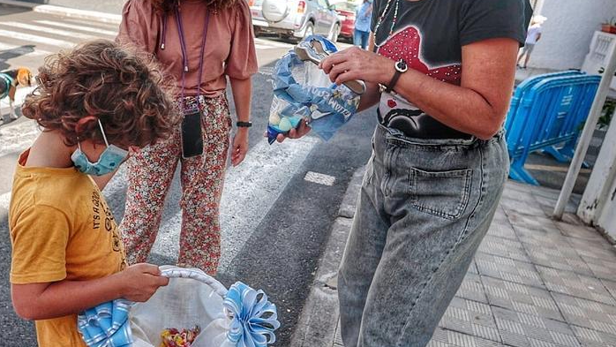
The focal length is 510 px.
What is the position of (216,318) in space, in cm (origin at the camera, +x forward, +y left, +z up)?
(170, 31, -49)

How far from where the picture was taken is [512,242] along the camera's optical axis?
4.56 m

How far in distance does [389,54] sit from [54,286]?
1.32m

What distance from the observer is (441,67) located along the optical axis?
1.68 m

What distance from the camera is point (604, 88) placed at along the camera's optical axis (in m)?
4.91

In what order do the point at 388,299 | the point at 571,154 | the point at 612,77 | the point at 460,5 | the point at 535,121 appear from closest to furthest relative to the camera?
the point at 460,5 → the point at 388,299 → the point at 612,77 → the point at 535,121 → the point at 571,154

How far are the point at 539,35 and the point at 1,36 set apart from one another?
525 inches

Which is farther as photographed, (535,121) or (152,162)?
(535,121)

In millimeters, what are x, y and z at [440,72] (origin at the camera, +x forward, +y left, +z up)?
(1686, -415, 323)

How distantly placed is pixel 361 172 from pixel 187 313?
158 inches

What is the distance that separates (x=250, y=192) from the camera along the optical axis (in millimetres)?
4694

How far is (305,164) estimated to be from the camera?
5.66 meters

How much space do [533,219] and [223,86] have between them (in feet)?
12.2

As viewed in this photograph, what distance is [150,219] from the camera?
2526 mm

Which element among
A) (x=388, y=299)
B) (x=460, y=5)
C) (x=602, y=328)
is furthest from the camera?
(x=602, y=328)

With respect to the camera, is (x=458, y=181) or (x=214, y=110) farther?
(x=214, y=110)

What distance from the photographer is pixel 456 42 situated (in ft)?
5.36

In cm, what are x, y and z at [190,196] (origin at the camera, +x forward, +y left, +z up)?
(259, 62, -12)

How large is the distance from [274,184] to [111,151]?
11.7 ft

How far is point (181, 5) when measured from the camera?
2.37 metres

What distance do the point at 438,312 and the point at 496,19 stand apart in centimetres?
106

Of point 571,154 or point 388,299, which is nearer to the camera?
point 388,299

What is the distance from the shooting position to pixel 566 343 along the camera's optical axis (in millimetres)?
3255
